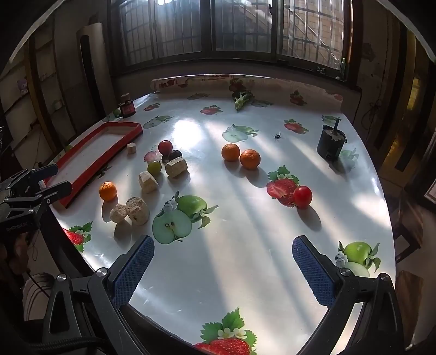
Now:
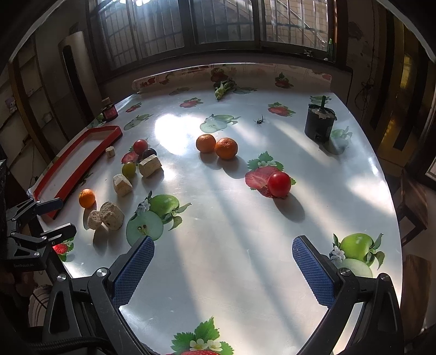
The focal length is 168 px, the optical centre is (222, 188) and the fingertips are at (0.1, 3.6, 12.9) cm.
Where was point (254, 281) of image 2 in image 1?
[275, 276]
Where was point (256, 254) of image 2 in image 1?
[276, 254]
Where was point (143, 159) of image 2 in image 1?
[170, 160]
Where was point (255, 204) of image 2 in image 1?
[275, 211]
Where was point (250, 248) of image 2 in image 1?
[271, 248]
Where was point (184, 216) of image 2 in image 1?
[212, 217]
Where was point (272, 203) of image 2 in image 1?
[290, 211]
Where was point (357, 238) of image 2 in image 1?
[358, 246]
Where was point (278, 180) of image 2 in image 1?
[303, 193]
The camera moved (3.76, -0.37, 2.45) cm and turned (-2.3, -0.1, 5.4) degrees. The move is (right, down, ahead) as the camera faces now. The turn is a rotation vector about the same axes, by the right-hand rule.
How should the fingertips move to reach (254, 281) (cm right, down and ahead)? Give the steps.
Match in image 1: (275, 276)
Lens distortion: too large to triangulate
Depth by eye: about 14.4 cm
Right of the camera: about 3.1 cm
Down from the camera: about 9.1 cm
From the fingertips = (right, down, depth) - fingertips = (3.1, 9.1, 14.4) - (0.1, 3.6, 12.9) = (3.0, 5.5, 1.5) cm
Would closing now pinch that exact spot? no
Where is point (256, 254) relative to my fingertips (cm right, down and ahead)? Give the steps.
Match in image 1: (276, 254)
Lens distortion: too large to triangulate
Depth by eye: about 16.4 cm
Right of the camera: about 3.5 cm
Down from the camera: about 6.9 cm
From the fingertips = (right, down, depth) - fingertips = (3.5, 6.9, 16.4) - (0.1, 3.6, 12.9) = (3.4, 3.3, 3.5) cm
Would closing now pinch that exact spot? no
